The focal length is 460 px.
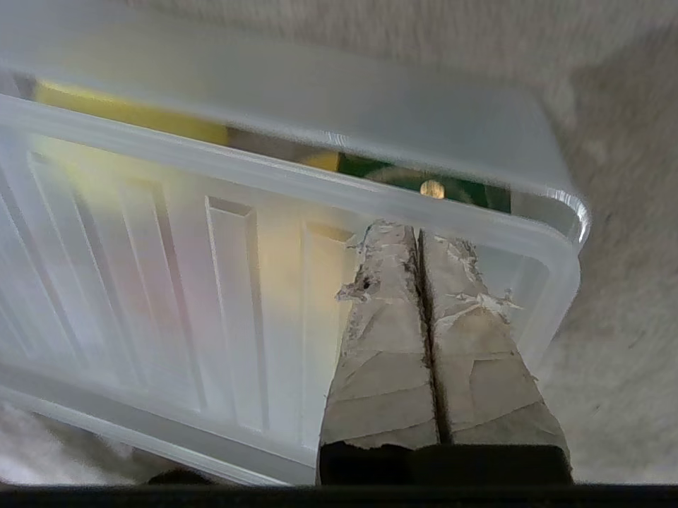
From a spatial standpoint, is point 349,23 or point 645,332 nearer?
point 349,23

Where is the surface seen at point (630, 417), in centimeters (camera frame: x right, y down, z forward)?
(15.9, 9.0, 23.5)

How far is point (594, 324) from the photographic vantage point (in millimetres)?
207

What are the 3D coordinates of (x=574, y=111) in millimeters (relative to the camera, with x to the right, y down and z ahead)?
(85, -51, 157)

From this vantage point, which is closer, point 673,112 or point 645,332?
point 673,112

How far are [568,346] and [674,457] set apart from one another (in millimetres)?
104

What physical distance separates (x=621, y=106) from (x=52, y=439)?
0.688m

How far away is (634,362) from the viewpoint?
0.212 metres

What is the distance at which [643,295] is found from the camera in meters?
0.189

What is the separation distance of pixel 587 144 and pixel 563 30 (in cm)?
4.2

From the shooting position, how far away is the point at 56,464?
644 mm

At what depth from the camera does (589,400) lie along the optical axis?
0.237 m

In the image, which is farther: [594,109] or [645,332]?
[645,332]

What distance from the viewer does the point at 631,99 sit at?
14.7cm

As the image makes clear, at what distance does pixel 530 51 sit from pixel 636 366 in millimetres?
162

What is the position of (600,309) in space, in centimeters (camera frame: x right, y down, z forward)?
(12.1, 2.6, 20.1)

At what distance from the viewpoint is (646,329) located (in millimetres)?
199

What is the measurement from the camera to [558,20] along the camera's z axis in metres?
0.143

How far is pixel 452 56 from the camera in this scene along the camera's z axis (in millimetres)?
162

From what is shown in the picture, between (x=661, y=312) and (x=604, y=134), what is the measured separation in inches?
3.57

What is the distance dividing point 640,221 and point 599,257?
22 mm
